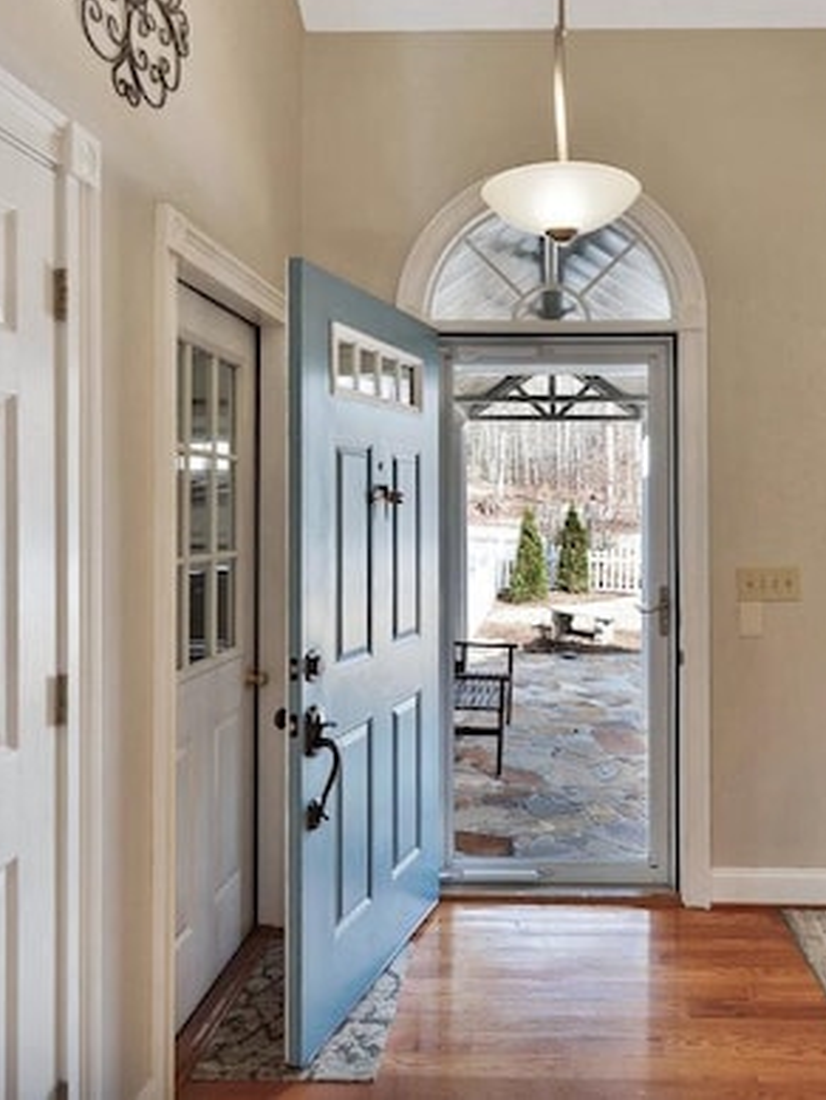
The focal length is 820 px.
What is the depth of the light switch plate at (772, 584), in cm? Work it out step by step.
Opposite edges: (735, 584), (801, 584)
True span ≈ 22.4 cm
Span in the image = 801 - 735 = 66 px
Distance from the camera = focal length · true span / span in the image = 820 · 22.4 / 66 = 278.3 cm
